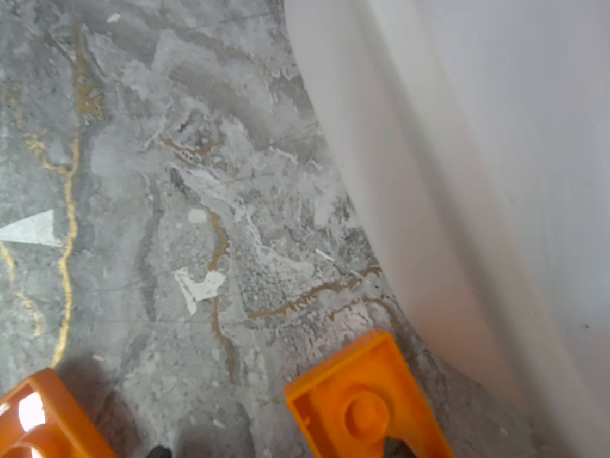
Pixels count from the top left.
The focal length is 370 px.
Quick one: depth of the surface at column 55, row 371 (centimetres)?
around 9.2 centimetres

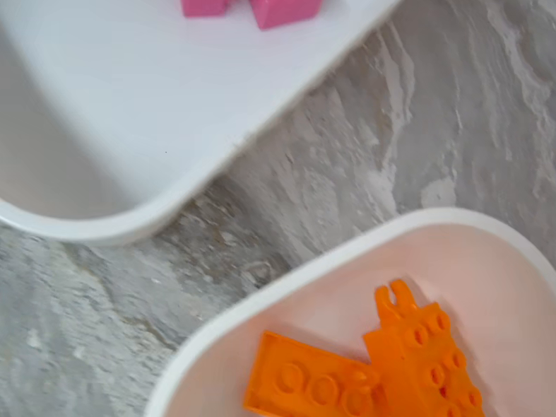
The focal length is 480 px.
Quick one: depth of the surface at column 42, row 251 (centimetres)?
around 20.3 centimetres

